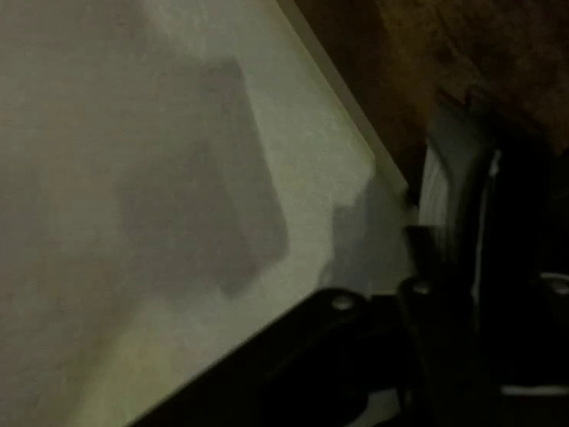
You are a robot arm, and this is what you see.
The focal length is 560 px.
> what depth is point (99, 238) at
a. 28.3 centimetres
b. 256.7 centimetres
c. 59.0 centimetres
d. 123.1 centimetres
a
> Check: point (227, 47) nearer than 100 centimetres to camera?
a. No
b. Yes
b
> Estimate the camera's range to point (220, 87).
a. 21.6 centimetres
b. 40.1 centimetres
b
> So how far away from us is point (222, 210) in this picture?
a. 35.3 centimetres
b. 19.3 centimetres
a
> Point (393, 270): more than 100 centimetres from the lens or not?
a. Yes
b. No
b
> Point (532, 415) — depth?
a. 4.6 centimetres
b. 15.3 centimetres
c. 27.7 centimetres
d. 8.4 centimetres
d
